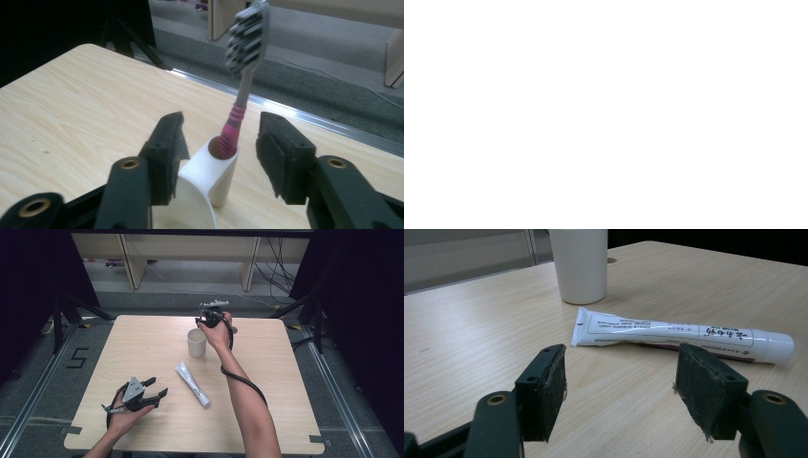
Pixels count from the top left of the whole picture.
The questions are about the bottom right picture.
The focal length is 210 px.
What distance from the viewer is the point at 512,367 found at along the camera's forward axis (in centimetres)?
19.1

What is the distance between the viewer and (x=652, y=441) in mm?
134

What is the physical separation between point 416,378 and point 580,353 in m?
0.15

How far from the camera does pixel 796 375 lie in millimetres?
177

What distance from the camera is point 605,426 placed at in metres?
0.14

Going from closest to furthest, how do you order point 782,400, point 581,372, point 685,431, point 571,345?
point 782,400
point 685,431
point 581,372
point 571,345

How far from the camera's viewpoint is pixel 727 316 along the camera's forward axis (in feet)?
0.85

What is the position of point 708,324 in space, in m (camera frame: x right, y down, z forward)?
(0.121, -0.022, 0.243)

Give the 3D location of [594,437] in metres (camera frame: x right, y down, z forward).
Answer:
(-0.008, 0.062, 0.137)

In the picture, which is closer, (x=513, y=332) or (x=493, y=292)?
(x=513, y=332)

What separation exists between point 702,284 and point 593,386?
27.7cm

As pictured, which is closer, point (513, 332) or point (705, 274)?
point (513, 332)

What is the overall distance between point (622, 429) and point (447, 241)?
152.3 cm

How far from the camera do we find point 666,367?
7.43 inches

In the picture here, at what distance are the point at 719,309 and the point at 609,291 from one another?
0.521 ft

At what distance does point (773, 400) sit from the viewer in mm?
64

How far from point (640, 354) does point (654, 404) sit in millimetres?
59

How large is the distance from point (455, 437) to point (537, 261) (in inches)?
66.51

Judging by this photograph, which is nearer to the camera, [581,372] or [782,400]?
[782,400]

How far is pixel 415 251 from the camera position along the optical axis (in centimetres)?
110.3

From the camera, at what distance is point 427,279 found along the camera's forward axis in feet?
3.90

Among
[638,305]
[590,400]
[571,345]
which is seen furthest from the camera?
[638,305]

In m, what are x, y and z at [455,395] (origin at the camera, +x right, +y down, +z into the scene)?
(-0.122, 0.042, 0.165)
